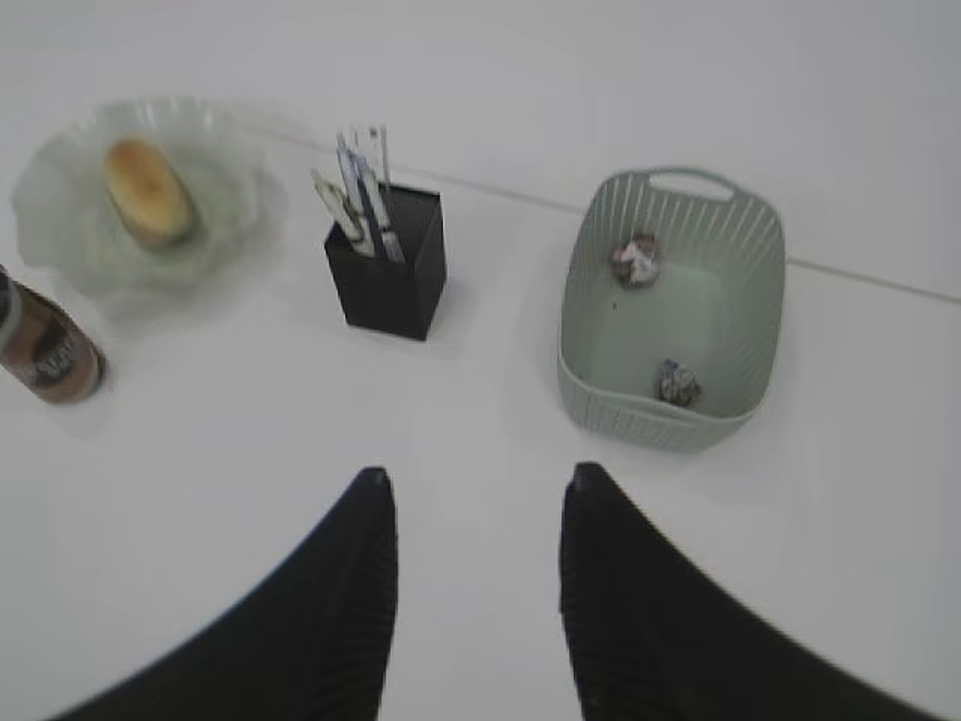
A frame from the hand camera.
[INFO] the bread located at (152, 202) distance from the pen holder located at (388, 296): 22.7 cm
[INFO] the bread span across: 5.6 cm
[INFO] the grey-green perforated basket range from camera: 63.8 cm
